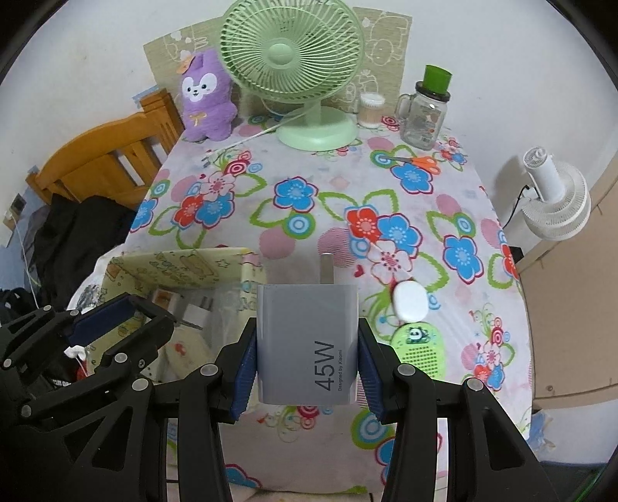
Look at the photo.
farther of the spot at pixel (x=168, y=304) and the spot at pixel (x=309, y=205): spot at pixel (x=309, y=205)
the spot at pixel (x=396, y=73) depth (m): 0.388
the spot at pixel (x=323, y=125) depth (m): 0.434
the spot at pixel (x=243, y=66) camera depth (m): 0.250
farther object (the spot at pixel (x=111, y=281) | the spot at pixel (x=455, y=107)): spot at pixel (x=455, y=107)
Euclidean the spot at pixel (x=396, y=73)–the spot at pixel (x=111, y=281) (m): 0.665
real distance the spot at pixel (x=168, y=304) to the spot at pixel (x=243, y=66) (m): 0.354
